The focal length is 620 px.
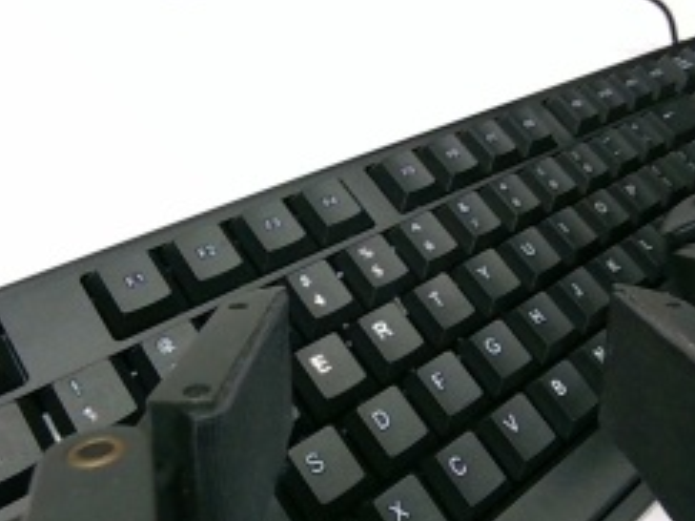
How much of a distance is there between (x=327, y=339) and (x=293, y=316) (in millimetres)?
12

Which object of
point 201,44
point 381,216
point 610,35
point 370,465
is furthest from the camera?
point 610,35

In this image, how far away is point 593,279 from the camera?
0.182m

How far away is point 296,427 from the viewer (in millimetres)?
141

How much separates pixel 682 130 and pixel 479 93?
0.270 feet

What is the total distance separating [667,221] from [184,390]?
0.401 ft

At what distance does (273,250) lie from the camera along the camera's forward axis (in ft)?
0.530

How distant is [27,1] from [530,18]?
0.215 meters

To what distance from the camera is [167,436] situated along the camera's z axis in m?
0.071

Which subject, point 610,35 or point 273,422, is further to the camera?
point 610,35

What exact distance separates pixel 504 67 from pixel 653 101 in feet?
0.212

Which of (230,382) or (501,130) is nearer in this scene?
(230,382)

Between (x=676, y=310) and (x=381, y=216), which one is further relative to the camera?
(x=381, y=216)

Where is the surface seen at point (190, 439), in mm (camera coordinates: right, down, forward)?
(-17, 20, 70)

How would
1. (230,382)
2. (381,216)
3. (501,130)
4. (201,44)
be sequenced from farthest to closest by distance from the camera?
(201,44) > (501,130) > (381,216) > (230,382)

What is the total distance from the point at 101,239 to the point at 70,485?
126mm

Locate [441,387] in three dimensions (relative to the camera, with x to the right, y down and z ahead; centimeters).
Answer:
(2.3, 3.1, 15.1)

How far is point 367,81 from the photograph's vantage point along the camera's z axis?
246 millimetres

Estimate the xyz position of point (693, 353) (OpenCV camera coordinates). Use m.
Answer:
(0.044, 0.012, 0.075)

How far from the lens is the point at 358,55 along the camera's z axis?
0.254 meters

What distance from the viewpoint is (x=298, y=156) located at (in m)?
0.215

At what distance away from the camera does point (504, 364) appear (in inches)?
6.22

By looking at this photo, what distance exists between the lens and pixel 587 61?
29.1cm
